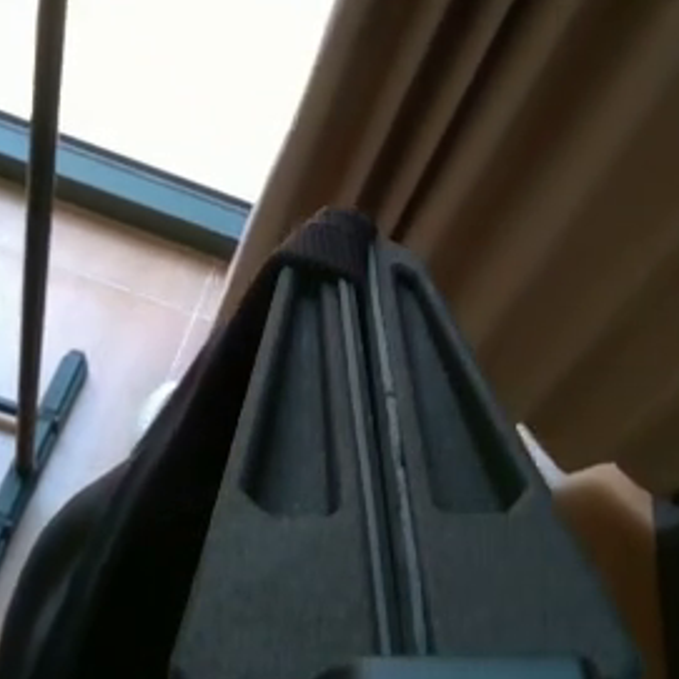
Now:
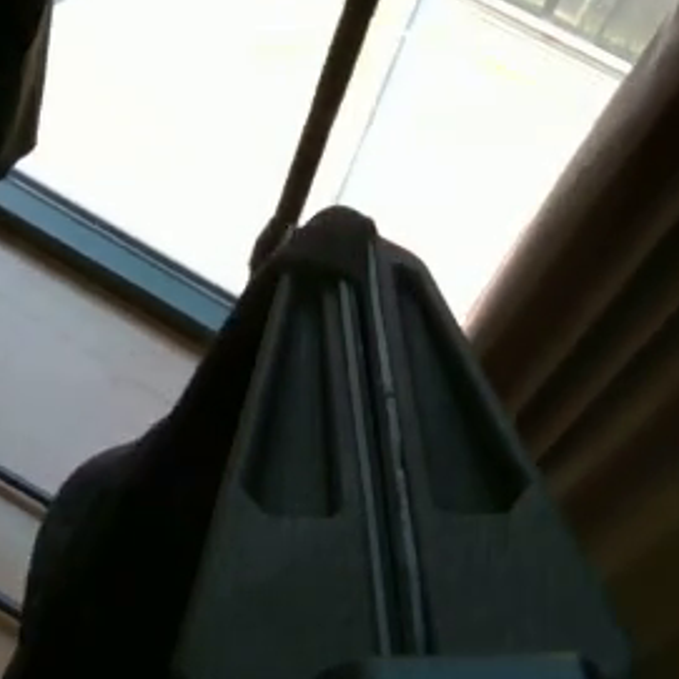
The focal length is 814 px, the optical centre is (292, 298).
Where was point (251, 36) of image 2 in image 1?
out of view
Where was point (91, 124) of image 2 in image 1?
out of view
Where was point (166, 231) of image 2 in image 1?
out of view
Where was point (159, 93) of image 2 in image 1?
out of view
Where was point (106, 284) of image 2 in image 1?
out of view
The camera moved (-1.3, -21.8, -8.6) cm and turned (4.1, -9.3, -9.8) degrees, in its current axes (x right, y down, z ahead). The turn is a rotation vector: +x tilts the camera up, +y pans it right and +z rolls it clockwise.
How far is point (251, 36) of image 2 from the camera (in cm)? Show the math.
Match in image 1: out of view, so can't triangulate
Depth ≈ 123.5 cm
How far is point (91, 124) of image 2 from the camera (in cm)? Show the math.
Match in image 1: out of view, so can't triangulate
Depth ≈ 148.2 cm
